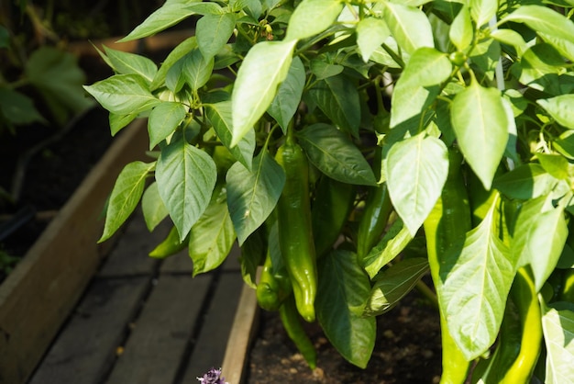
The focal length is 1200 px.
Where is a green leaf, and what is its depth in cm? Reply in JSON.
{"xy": [477, 288], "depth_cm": 89.2}
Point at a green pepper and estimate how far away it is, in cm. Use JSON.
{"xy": [296, 226], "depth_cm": 107.2}
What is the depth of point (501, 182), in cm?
89.8
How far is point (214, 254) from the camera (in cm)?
111.4
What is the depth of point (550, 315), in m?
0.939
